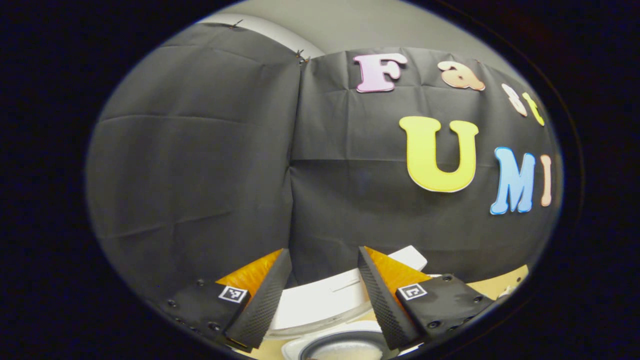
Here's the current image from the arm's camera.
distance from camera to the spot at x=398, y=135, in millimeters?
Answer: 578 mm
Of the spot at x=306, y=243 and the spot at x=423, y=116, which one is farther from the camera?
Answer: The spot at x=306, y=243
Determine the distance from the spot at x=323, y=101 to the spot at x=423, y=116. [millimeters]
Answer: 525 mm
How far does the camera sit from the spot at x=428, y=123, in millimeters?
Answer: 502 mm
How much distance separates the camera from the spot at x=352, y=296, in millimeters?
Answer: 108 mm
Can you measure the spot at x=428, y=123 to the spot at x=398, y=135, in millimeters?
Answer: 151 mm
